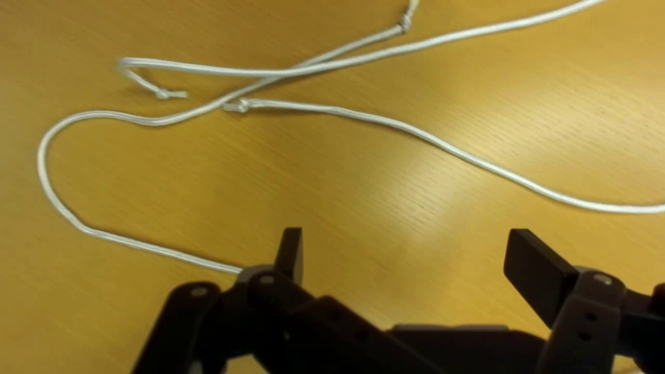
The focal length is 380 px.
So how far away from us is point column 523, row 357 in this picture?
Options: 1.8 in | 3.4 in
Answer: 3.4 in
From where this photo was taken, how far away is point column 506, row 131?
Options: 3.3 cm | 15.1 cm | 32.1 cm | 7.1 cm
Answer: 32.1 cm
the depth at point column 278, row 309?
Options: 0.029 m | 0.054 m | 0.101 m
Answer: 0.101 m
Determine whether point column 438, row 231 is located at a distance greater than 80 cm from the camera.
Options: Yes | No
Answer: No
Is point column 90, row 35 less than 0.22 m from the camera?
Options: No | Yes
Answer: No
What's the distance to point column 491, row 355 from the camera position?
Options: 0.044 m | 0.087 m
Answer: 0.087 m
